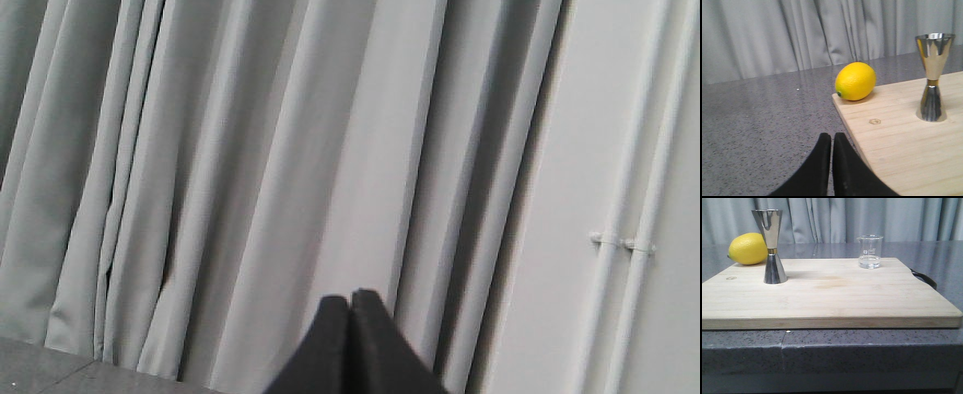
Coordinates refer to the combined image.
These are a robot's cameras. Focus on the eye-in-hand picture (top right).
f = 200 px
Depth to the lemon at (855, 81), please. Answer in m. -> That's 0.341 metres.
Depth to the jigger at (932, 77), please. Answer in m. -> That's 0.273 metres.
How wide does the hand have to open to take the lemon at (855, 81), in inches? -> It's about 3.0 inches across.
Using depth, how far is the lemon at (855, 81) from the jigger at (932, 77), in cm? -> About 11.8 centimetres apart.
